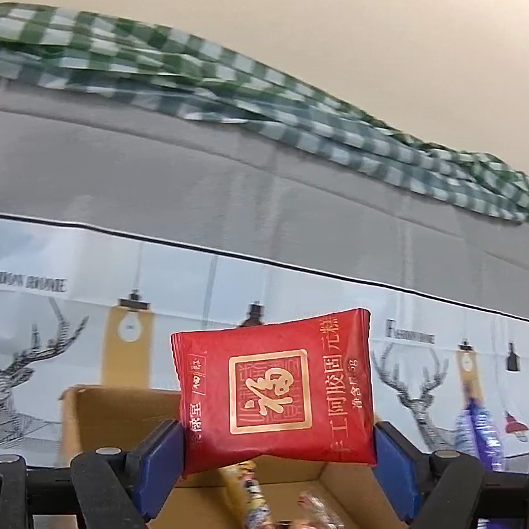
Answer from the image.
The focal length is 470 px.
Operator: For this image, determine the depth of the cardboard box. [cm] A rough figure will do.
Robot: About 37 centimetres.
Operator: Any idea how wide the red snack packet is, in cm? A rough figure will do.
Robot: About 6 centimetres.
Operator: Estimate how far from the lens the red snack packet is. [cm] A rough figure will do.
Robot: About 15 centimetres.
